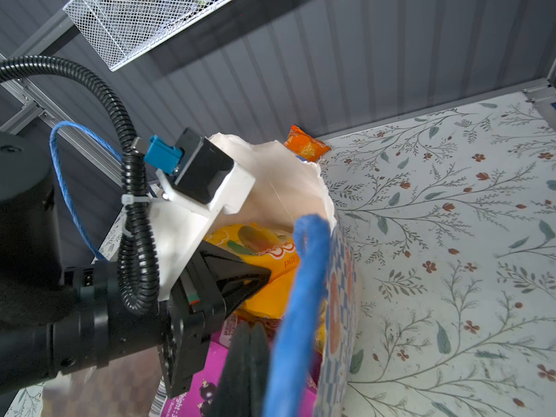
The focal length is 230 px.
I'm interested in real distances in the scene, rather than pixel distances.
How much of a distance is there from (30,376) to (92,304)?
0.037 m

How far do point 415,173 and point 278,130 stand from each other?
1.136 feet

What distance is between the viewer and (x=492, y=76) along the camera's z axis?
0.516m

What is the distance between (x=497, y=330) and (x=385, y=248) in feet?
0.483

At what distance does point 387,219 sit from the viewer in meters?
0.439

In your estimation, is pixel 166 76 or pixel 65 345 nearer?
pixel 65 345

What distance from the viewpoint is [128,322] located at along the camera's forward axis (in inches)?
5.00

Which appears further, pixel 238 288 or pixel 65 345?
pixel 238 288

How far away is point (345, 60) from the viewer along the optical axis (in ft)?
1.659

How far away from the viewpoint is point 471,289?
1.136 feet

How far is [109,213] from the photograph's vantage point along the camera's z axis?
0.803m

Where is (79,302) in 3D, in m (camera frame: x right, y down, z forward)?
(-0.110, 0.048, 0.117)

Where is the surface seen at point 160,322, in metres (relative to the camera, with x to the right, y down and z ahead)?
(-0.073, 0.066, 0.139)

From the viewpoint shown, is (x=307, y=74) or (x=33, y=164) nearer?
(x=33, y=164)

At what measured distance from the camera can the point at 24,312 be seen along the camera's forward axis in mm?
85

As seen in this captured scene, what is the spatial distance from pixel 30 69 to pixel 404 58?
0.588m

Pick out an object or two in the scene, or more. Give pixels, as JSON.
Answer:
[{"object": "blue cord handle", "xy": [304, 288]}]

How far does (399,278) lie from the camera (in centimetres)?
38.1
